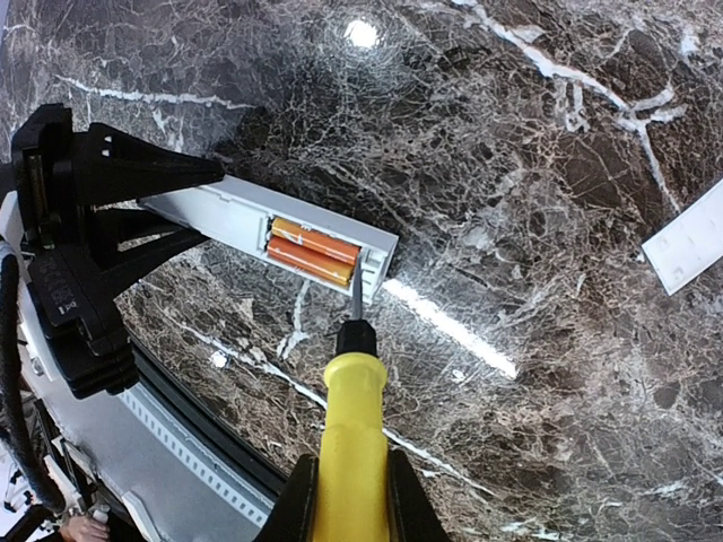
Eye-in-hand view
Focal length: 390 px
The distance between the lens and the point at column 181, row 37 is 20.3 centimetres.
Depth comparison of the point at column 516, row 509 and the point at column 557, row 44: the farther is the point at column 516, row 509.
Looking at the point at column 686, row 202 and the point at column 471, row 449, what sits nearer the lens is the point at column 686, row 202.
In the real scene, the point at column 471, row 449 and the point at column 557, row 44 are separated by 21.8 centimetres, point to point.
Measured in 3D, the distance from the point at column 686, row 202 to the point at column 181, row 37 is 29.5 centimetres.
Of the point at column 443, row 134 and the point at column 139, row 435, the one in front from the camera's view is the point at column 443, row 134.
